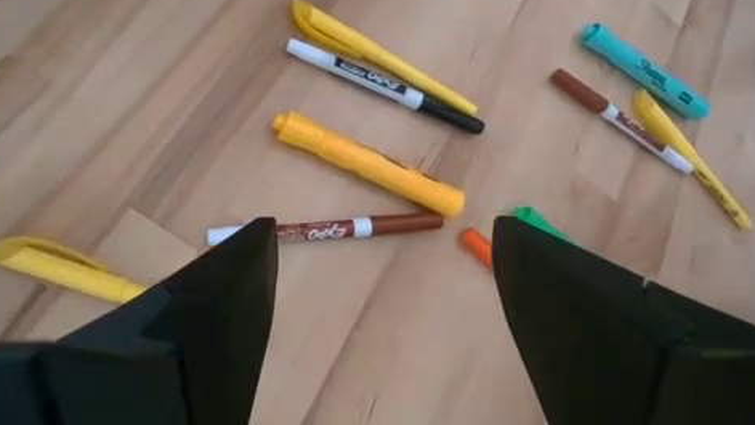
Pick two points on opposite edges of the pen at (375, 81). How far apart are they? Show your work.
Actual span ~ 13.4 cm
Opposite edges: (289, 43), (481, 129)
Span in the image = sqrt((481 - 289)**2 + (129 - 43)**2) = 210 px
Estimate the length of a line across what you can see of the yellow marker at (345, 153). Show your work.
Actual span ~ 12.3 cm
Opposite edges: (274, 119), (463, 209)
Span in the image = sqrt((463 - 274)**2 + (209 - 119)**2) = 209 px
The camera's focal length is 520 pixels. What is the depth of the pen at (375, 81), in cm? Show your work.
Distance = focal length * actual span / span in the image = 520 * 13.4 / 210 = 33.2 cm
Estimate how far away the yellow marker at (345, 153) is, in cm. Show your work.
Distance = focal length * actual span / span in the image = 520 * 12.3 / 209 = 30.6 cm
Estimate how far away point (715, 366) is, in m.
0.05
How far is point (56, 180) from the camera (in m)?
0.26
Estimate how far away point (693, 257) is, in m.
0.38
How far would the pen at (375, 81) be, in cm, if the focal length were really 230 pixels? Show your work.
Distance = focal length * actual span / span in the image = 230 * 13.4 / 210 = 14.7 cm
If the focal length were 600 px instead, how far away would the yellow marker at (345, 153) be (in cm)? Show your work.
Distance = focal length * actual span / span in the image = 600 * 12.3 / 209 = 35.3 cm
